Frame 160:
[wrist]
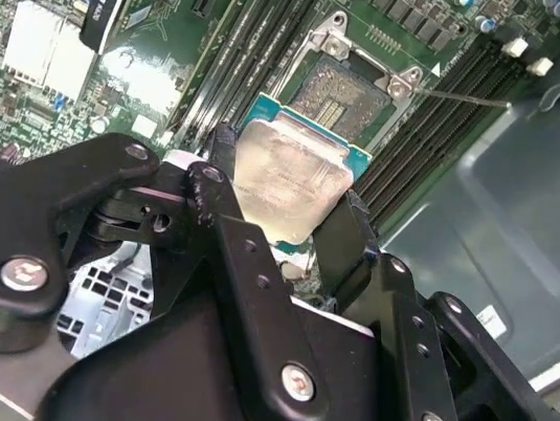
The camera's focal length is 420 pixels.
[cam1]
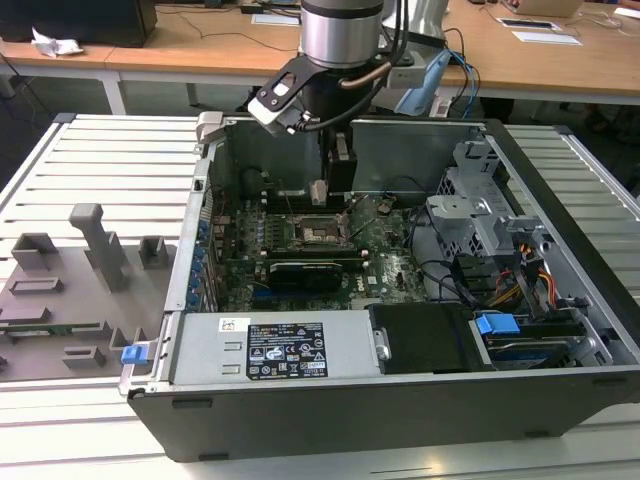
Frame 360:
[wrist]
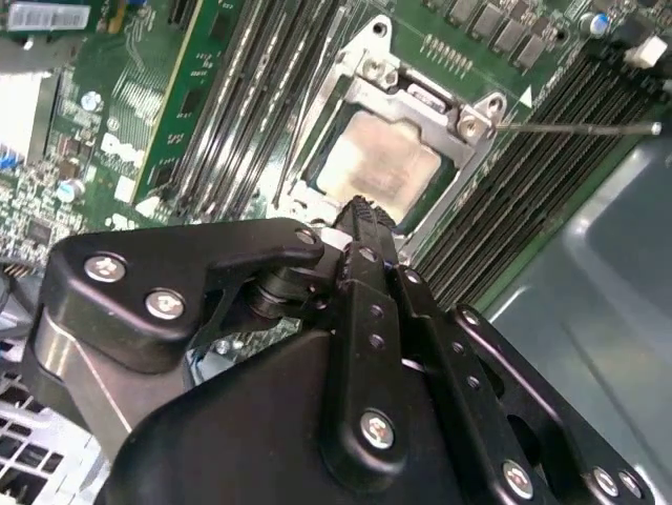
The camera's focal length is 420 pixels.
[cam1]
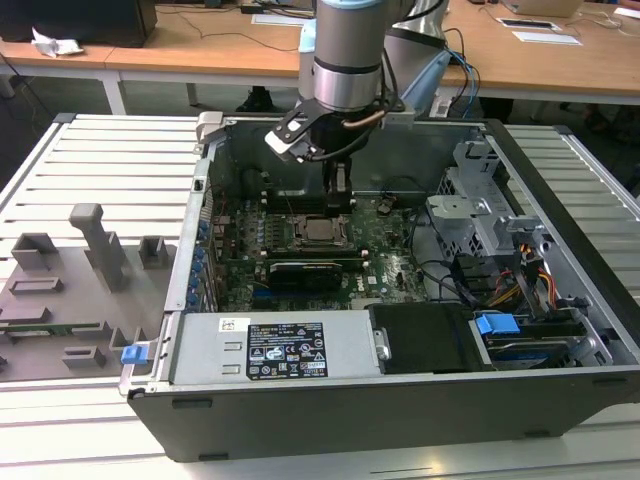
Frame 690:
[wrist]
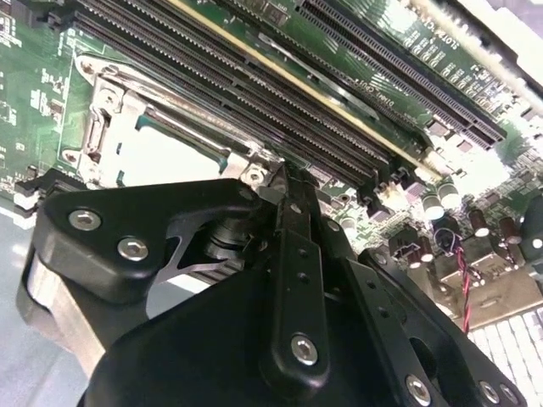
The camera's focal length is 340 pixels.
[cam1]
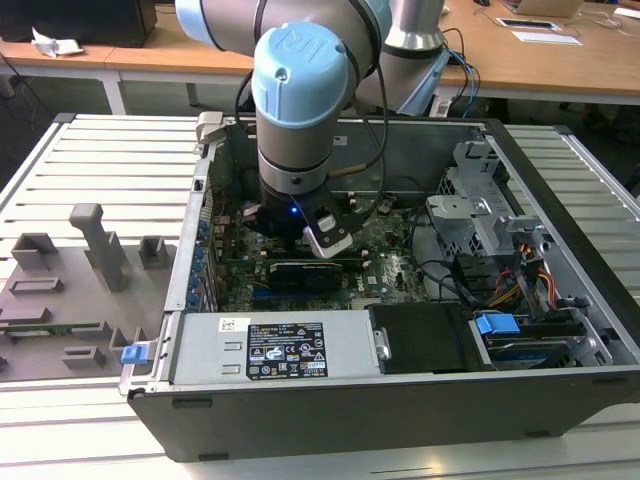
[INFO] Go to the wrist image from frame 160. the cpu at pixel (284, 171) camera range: 142 mm.
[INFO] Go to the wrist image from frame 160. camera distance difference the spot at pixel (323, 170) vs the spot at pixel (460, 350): 39 mm.
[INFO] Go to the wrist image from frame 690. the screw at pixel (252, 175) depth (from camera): 157 mm.
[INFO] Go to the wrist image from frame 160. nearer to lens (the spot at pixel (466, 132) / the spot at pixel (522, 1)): The spot at pixel (522, 1).
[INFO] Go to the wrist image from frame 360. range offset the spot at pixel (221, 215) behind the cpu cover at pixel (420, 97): 29 mm.
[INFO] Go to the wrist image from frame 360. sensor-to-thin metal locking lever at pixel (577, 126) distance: 171 mm.
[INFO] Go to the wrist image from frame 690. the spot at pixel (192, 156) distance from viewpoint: 150 mm.
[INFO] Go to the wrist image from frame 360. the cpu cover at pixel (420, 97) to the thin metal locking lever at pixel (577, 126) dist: 68 mm.
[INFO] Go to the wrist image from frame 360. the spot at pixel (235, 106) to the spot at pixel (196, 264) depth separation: 90 mm.
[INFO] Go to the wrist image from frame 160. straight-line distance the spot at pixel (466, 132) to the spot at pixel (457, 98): 24 mm.
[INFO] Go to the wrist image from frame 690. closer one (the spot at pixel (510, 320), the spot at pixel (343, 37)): The spot at pixel (343, 37).
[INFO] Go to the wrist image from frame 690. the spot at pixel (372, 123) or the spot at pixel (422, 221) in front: The spot at pixel (372, 123).
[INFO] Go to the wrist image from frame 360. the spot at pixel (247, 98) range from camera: 171 mm.
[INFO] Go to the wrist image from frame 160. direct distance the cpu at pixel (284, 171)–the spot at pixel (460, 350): 75 mm.
